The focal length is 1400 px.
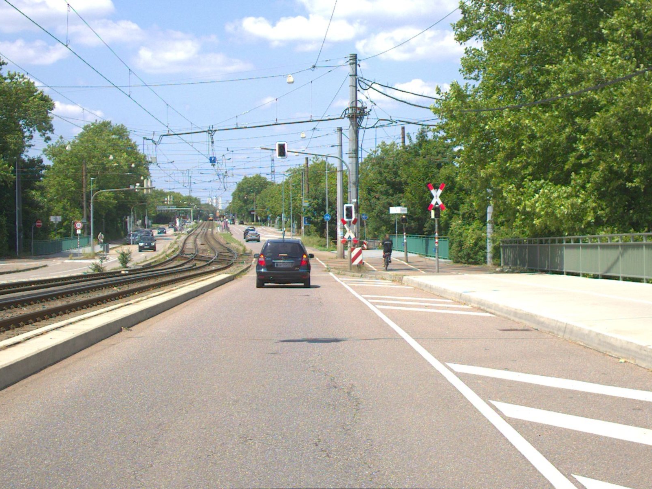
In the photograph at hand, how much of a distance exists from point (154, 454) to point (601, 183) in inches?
1454

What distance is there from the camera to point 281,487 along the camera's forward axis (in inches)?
321

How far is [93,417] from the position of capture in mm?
11148

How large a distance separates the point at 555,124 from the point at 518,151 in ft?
5.05

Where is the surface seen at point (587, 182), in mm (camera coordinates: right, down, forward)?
(8386, -1963, 44683)

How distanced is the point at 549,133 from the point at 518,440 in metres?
36.5

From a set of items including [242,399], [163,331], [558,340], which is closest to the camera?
[242,399]

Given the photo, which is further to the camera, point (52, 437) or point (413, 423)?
point (413, 423)

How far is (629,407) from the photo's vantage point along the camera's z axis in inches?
467

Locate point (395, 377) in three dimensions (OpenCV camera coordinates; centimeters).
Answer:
(71, 134, 1420)

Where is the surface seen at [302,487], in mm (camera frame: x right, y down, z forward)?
(-136, 1415, 8184)

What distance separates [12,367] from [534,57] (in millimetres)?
37337

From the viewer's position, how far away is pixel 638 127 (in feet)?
148

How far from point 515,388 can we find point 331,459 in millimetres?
4481

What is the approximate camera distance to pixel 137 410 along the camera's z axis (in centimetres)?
1162

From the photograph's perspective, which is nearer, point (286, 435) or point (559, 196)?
point (286, 435)

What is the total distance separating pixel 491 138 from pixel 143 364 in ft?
115

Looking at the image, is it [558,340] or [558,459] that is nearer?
[558,459]

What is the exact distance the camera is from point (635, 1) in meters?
47.1

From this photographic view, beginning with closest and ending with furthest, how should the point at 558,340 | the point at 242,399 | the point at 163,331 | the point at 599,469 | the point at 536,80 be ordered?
the point at 599,469 → the point at 242,399 → the point at 558,340 → the point at 163,331 → the point at 536,80

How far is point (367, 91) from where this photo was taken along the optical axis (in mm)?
68600

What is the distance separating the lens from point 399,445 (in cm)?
981

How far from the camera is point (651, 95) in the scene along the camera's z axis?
141 ft
